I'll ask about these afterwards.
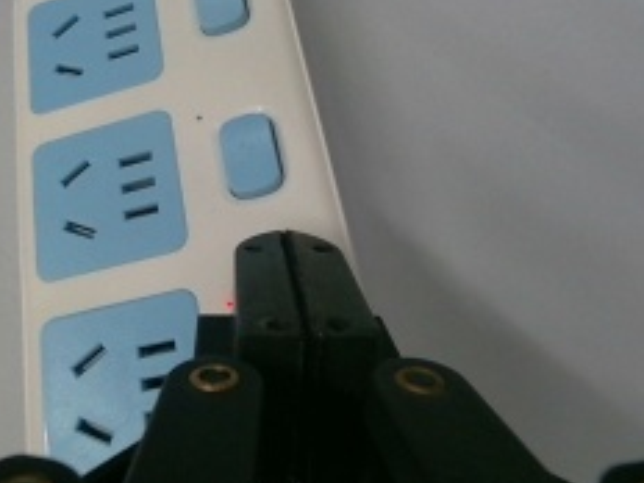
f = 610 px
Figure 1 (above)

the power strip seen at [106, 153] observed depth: 12.8 centimetres.
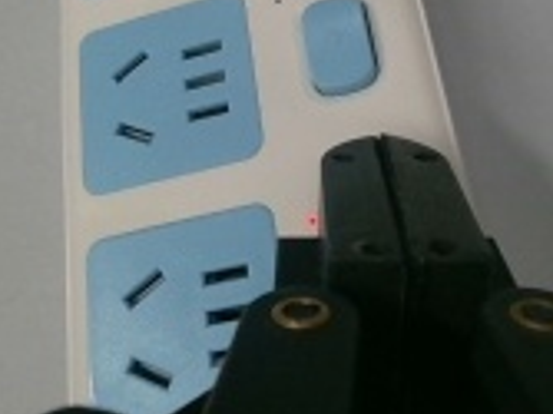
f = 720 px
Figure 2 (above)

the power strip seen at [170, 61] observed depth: 13.2 centimetres.
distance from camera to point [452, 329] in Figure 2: 7.5 centimetres.
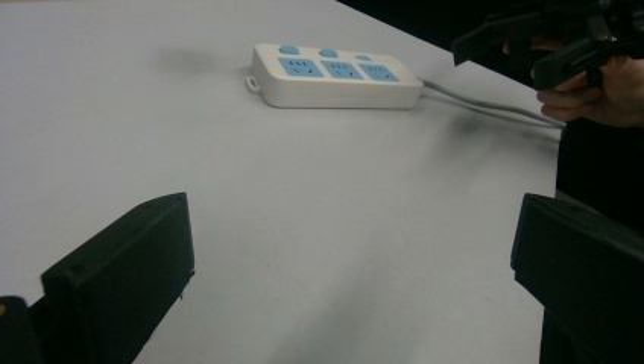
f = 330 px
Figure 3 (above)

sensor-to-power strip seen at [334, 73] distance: 30.0 centimetres.
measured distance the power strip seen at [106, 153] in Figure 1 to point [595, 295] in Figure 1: 10.9 centimetres.
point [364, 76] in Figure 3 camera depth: 31.1 centimetres.
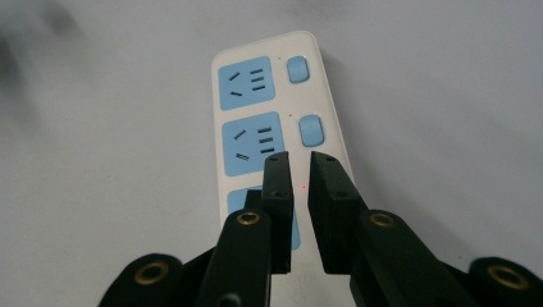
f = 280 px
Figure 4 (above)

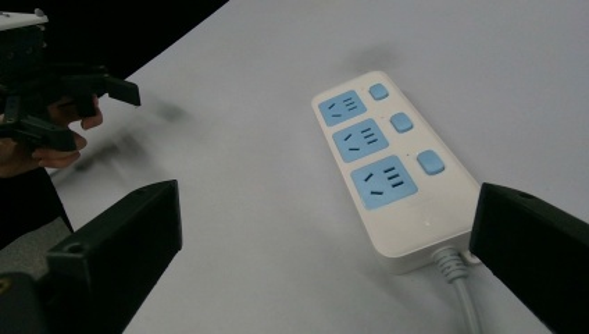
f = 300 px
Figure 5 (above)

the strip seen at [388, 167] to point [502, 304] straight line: 9.7 centimetres.
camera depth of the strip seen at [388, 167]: 20.2 centimetres.
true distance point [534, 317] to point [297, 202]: 15.9 centimetres.
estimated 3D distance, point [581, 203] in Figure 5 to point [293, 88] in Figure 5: 26.4 centimetres.
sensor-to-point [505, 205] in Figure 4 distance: 14.2 centimetres.
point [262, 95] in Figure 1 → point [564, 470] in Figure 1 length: 9.7 centimetres.
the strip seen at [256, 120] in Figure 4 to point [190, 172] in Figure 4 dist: 6.4 centimetres.
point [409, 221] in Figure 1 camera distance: 14.7 centimetres.
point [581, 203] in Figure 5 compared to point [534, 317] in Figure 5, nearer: Point [534, 317] in Figure 5.
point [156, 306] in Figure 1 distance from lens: 11.6 centimetres.
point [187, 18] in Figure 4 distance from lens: 25.0 centimetres.
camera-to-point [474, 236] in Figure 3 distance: 23.5 centimetres.
